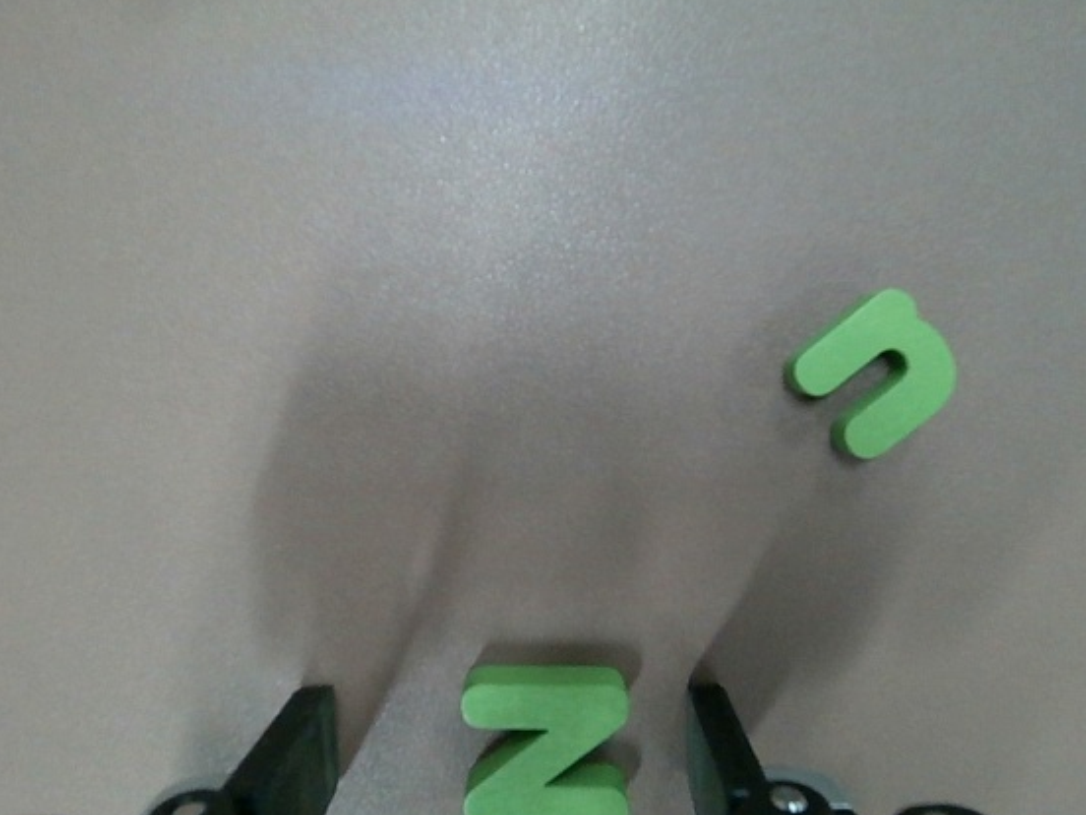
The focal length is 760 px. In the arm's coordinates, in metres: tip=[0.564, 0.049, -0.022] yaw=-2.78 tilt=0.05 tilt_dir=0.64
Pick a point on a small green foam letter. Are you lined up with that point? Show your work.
Small green foam letter: at (557, 711)
Going straight down, the gripper lands at: (508, 711)
Gap right in the picture ≈ 0.012 m
Gap up in the picture ≈ 0.012 m
Picture right, in the arm's axes = (cos(yaw), sin(yaw)) = (cos(-2.78), sin(-2.78)) = (-0.935, -0.354)
Picture up, in the arm's axes = (-sin(yaw), cos(yaw)) = (0.354, -0.935)
Move = gap right · picture right + gap up · picture up = 0.012 · (-0.935, -0.354) + 0.012 · (0.354, -0.935) = (-0.007, -0.015) m
New position = tip + move = (0.564, 0.049) + (-0.007, -0.015) = (0.557, 0.034) m
Distance to move = √((-0.007)² + (-0.015)²) = 0.017 m
Lined up (within 0.02 m)? 0.017 < 0.02, so yes
